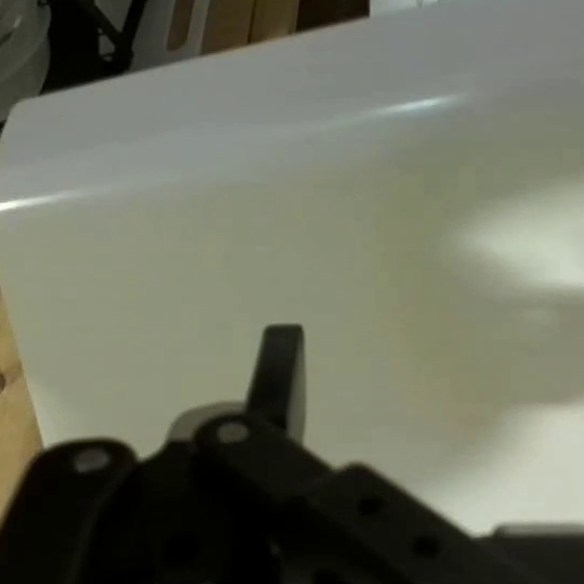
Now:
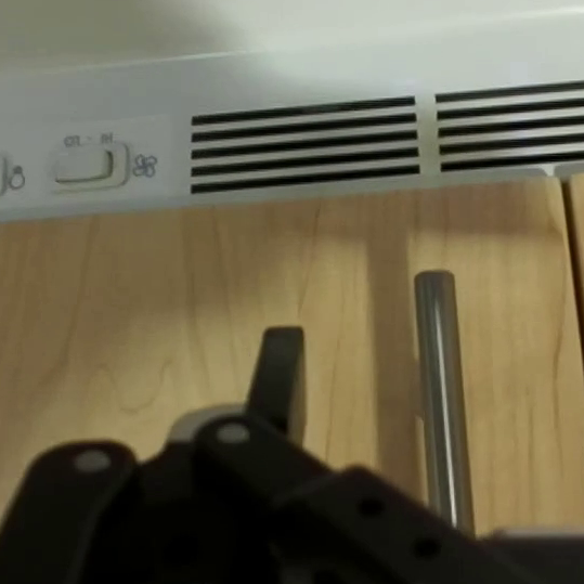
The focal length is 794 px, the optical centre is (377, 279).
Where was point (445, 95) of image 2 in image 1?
out of view
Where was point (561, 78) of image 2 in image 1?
out of view
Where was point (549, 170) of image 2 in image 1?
out of view
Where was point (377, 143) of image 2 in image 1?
out of view
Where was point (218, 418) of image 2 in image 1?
on the gripper
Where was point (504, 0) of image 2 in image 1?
out of view
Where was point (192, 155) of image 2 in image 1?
out of view
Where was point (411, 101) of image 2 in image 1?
out of view
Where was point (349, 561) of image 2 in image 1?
on the gripper
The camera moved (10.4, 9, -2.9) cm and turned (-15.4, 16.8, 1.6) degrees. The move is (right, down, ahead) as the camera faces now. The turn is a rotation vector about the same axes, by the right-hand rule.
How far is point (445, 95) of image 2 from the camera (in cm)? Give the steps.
Same point in image 1: out of view, so can't triangulate
Depth ≈ 27.6 cm
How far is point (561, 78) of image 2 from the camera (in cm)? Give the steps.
Same point in image 1: out of view, so can't triangulate
Depth ≈ 27.4 cm
